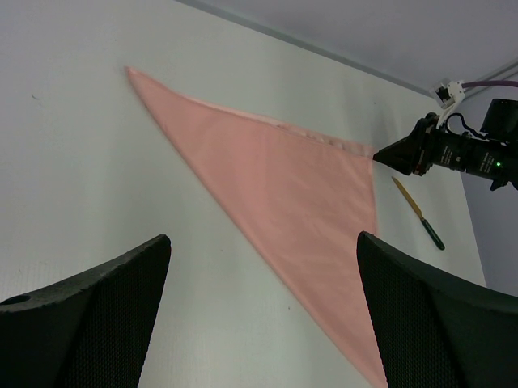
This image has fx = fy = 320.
**Hey, is the pink fabric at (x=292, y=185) within 91 cm of your fingertips right now?
Options: Yes | No**
Yes

